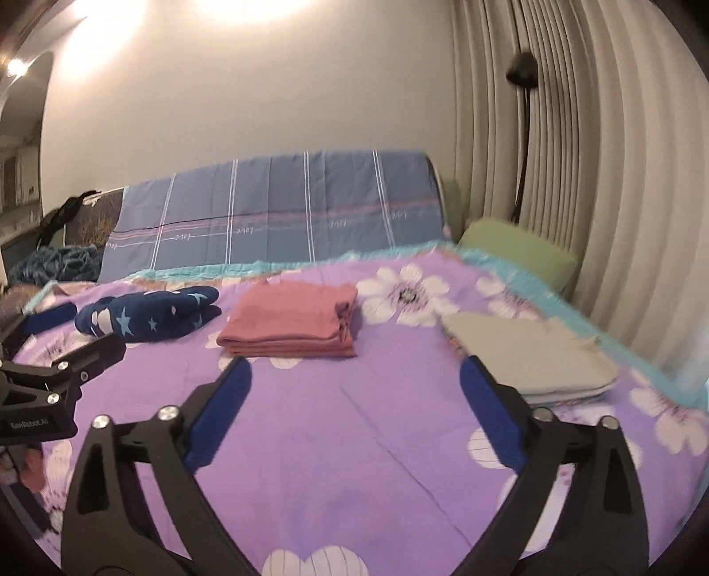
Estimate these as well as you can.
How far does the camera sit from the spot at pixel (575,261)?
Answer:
25.3 inches
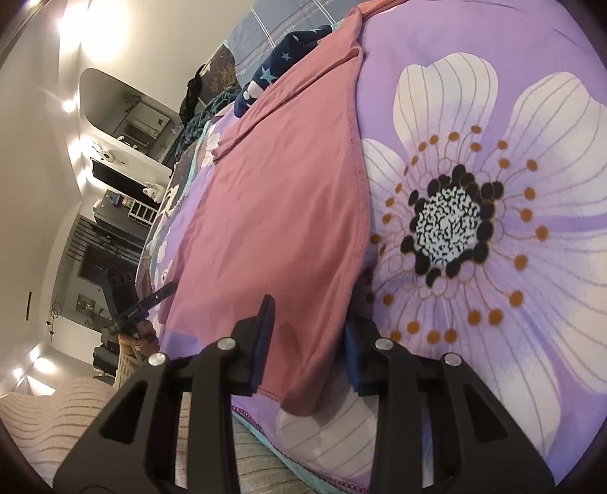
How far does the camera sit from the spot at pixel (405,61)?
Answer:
6.2 inches
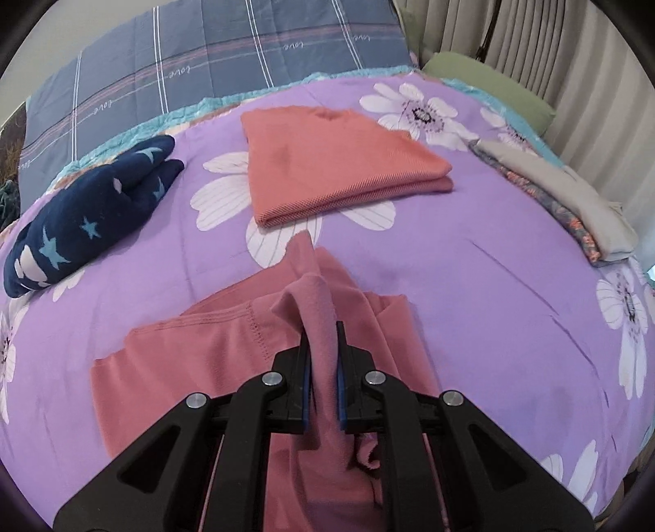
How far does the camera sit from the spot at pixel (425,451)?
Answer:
1.7 inches
